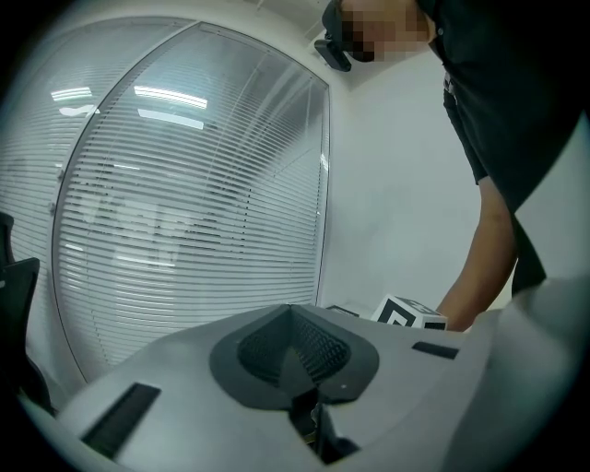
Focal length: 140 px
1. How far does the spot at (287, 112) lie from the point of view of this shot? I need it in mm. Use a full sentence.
The photo places the spot at (287, 112) at a depth of 599 mm.
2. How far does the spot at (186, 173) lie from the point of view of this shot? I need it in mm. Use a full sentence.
The photo places the spot at (186, 173) at a depth of 377 mm.
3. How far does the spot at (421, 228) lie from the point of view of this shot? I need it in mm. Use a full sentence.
The photo places the spot at (421, 228) at a depth of 471 mm.
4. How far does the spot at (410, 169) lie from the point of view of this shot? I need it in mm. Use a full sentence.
The photo places the spot at (410, 169) at a depth of 508 mm.
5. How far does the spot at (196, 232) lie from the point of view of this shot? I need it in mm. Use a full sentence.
The photo places the spot at (196, 232) at a depth of 409 mm.
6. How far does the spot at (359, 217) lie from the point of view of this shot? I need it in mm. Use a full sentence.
The photo places the spot at (359, 217) at a depth of 660 mm.
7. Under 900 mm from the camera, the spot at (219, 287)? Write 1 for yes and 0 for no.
1
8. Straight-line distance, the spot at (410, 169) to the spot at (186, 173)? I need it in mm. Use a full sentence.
The vector from the spot at (410, 169) to the spot at (186, 173) has a length of 930 mm.
